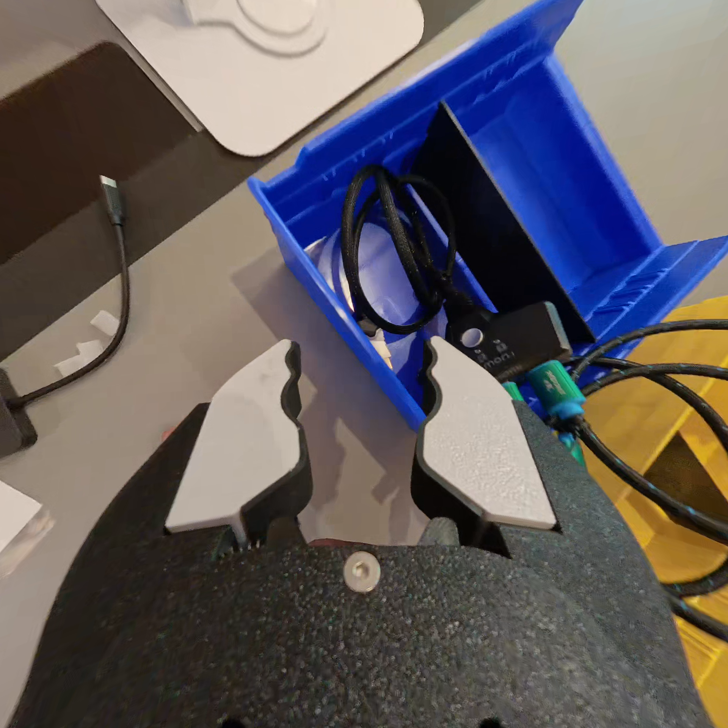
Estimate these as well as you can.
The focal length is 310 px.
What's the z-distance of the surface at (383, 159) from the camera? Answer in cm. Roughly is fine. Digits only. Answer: 21
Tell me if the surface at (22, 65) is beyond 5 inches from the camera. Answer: yes
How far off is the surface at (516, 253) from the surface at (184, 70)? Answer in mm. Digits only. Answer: 286
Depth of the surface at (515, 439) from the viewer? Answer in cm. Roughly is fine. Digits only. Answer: 8
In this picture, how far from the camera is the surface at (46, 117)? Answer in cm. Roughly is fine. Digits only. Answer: 21
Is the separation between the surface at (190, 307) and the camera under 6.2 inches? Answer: no
